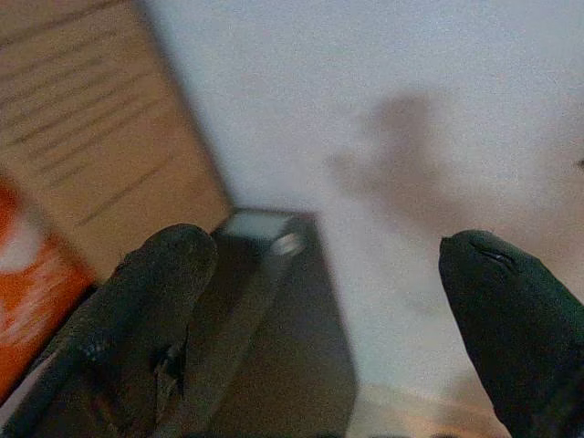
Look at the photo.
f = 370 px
[request] Estimate the real-world distance between the surface at column 123, row 203 and the surface at column 41, row 125.
[a] 365 millimetres
[b] 105 millimetres
[c] 196 millimetres
[d] 680 millimetres
[reply] b
[request] What depth would a depth sensor at the camera report for the surface at column 453, row 36?
[a] 622 millimetres
[b] 308 millimetres
[c] 152 millimetres
[d] 1257 millimetres
[reply] b
[request] How far off is the surface at column 448, row 195 from whoever took this picture?
[a] 414 millimetres
[b] 196 millimetres
[c] 874 millimetres
[d] 93 millimetres
[reply] a
[request] Say the depth of the surface at column 534, row 22.
[a] 1044 millimetres
[b] 280 millimetres
[c] 145 millimetres
[d] 541 millimetres
[reply] b
[request] What's the as-the-crow-flies distance from the surface at column 461, row 246 to the surface at column 333, row 35?
[a] 220 millimetres
[b] 110 millimetres
[c] 155 millimetres
[d] 311 millimetres
[reply] d
[request] Who's closer to the camera, the surface at column 41, row 125 or the surface at column 123, row 203?
[a] the surface at column 123, row 203
[b] the surface at column 41, row 125
[reply] b
